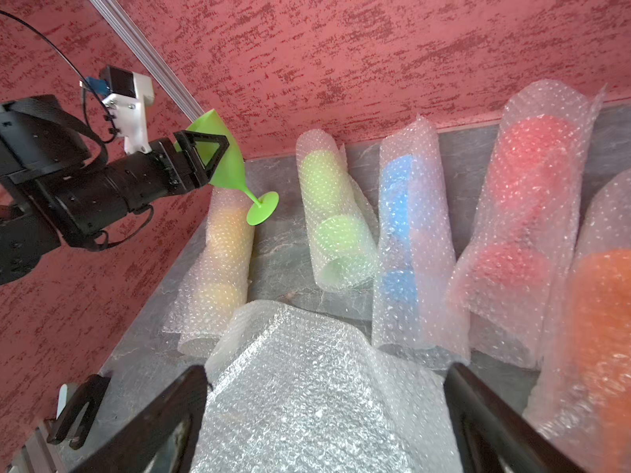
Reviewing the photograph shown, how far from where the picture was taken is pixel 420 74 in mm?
453

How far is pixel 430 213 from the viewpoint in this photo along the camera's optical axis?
314 millimetres

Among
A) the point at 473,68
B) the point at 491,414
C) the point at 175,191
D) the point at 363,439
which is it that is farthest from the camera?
the point at 473,68

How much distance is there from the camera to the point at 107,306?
64.1 cm

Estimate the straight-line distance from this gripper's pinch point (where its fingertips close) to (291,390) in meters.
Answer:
0.286

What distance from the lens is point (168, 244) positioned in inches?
29.40

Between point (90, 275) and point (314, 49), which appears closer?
point (314, 49)

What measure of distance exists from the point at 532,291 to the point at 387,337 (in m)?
0.126

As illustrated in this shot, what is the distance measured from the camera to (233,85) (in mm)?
644

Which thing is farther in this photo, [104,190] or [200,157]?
[200,157]

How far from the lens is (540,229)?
0.234 m

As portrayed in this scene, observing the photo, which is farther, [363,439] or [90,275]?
[90,275]

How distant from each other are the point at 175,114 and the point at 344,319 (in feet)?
2.306

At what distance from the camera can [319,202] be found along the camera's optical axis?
16.09 inches

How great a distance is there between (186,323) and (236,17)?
1.714 feet

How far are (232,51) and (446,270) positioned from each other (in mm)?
590

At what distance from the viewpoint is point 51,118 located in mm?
248

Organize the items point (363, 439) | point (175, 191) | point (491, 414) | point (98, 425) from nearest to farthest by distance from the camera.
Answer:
1. point (491, 414)
2. point (363, 439)
3. point (175, 191)
4. point (98, 425)

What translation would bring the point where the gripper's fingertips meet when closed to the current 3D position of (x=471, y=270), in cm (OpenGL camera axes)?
(14.0, 2.1, -14.4)

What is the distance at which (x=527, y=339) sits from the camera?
0.208m

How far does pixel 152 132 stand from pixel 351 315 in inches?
26.57

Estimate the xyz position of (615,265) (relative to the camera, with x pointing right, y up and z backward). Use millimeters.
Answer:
(233, -21, -201)

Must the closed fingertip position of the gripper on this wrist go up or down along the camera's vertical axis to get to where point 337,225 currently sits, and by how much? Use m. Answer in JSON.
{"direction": "up", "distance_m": 0.064}

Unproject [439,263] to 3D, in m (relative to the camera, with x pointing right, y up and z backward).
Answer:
(0.133, -0.027, -0.282)

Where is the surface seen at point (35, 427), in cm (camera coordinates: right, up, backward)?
(-56.8, -36.3, -55.7)

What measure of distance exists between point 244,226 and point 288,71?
1.030ft

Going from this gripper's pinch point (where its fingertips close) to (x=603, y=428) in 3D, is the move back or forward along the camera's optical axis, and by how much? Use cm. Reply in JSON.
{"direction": "forward", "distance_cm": 6.8}
